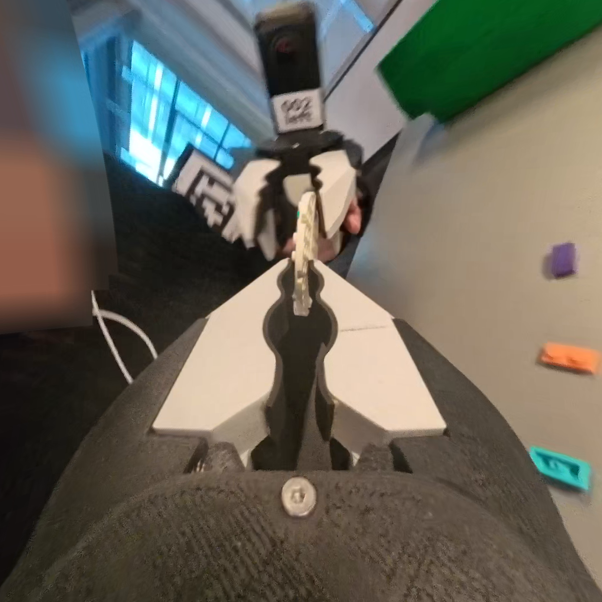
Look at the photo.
From this vantage point, how far off is point (365, 321)? (in inches) Round it. Spell it out.
=> four inches
What's the distance from my viewpoint to point (563, 181)? (in inches) Round it. Spell it out.
=> seven inches
How far does point (224, 226) lie from the point of view of this shot? (in inches) Round it. Spell it out.
=> thirty-seven inches
Is point (388, 371) more remote from the camera than point (184, 220)?
=> nope
What's the straight distance from point (149, 433) over to point (184, 220)? (in inches) Round it. Spell it out.
=> eleven inches
